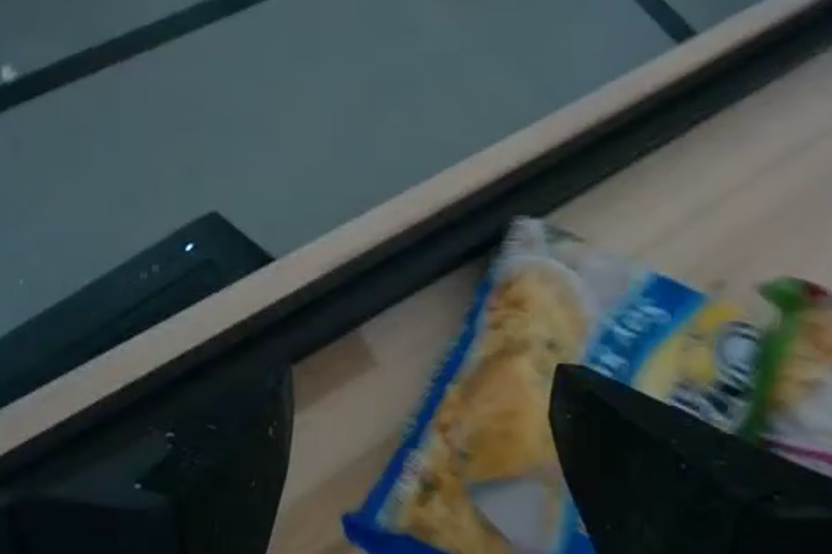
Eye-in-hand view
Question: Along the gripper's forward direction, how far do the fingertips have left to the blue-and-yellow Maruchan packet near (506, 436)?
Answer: 4.3 cm

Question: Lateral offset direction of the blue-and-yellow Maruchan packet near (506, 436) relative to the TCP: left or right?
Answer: Right

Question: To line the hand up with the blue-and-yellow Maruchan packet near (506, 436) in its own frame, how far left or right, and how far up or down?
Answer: 2.6 cm to the right / 4.0 cm down

